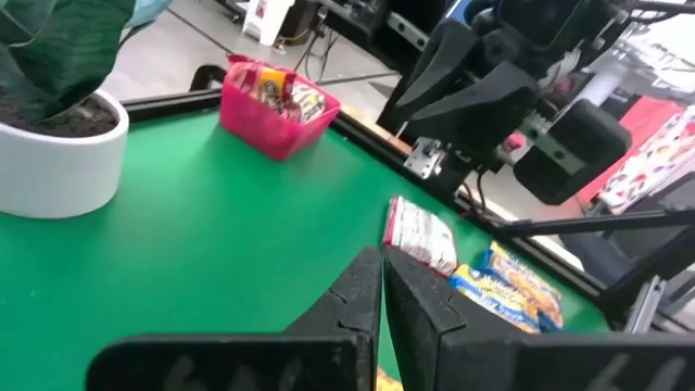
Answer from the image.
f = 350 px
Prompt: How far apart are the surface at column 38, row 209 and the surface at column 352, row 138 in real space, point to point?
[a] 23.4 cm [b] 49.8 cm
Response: b

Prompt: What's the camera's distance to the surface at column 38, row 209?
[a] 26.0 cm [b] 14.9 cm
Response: a

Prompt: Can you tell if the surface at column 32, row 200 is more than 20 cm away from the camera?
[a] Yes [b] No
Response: a

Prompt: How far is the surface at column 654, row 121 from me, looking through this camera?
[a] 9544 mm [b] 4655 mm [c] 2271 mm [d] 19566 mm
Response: b

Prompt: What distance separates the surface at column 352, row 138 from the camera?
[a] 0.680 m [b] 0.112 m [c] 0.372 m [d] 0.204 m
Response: a

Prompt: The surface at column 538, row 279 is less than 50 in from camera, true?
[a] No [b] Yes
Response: b

